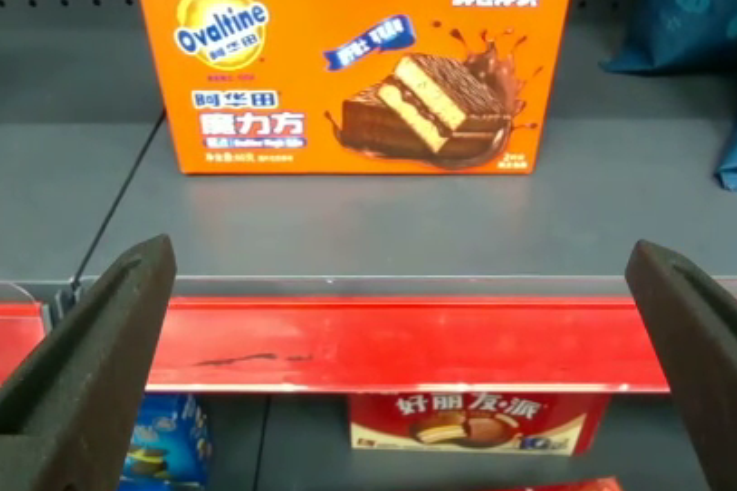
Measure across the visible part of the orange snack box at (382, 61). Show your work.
True size ≈ 18.5 cm
Endpoints: (154, 61), (555, 61)
Size in the image = 555 − 154 = 401 px
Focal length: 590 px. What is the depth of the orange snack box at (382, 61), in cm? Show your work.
Distance from the camera = focal length × true size ÷ size in the image = 590 × 18.5 ÷ 401 = 27.2 cm
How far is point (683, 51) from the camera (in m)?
0.371
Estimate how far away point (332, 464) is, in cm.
64.0
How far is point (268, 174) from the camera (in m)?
0.303
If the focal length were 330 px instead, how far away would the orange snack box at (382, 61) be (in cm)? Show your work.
Distance from the camera = focal length × true size ÷ size in the image = 330 × 18.5 ÷ 401 = 15.2 cm
